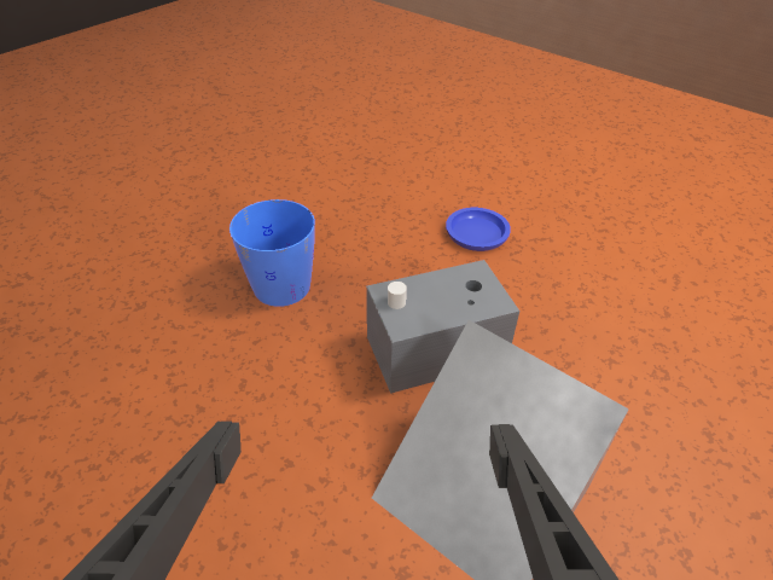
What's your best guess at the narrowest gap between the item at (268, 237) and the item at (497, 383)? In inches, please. 6 in.
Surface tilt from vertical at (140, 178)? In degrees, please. 90°.
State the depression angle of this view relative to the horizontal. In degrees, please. 44°.
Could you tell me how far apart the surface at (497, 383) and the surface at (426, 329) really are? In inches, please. 3 in.
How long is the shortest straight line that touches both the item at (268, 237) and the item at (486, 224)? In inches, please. 5 in.
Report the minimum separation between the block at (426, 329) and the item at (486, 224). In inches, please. 3 in.
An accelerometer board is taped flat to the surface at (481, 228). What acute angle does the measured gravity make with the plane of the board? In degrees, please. 90°.
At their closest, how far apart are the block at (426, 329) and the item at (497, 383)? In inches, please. 1 in.
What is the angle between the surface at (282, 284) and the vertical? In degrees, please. 8°.
